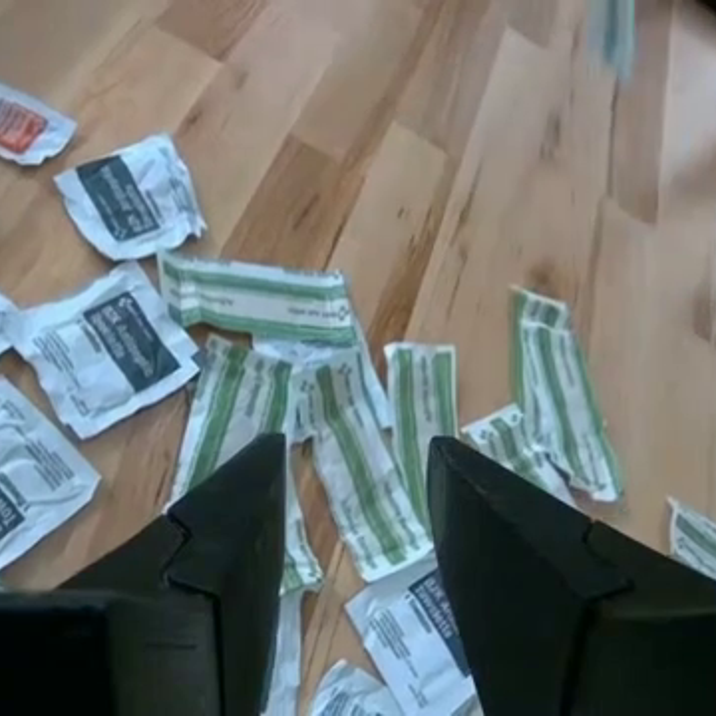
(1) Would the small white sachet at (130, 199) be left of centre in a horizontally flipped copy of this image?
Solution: no
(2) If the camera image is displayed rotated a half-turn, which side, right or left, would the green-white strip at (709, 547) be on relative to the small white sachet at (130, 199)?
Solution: left
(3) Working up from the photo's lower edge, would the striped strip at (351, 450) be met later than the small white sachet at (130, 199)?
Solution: no
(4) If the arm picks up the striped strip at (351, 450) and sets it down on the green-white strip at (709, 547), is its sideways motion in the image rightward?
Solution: yes
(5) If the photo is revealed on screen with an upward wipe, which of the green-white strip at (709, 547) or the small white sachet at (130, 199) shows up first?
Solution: the green-white strip
